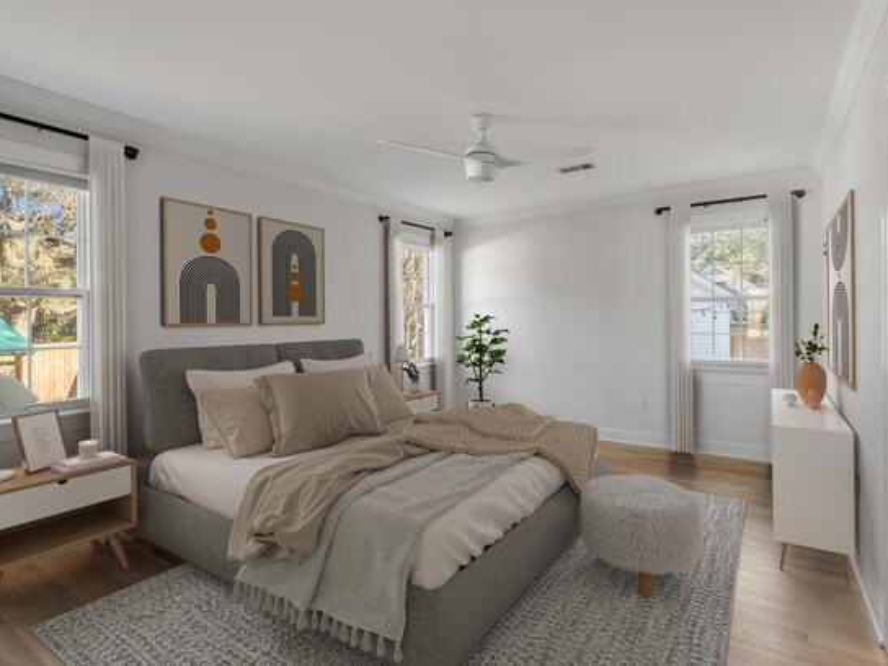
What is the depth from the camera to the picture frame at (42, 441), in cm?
275.6
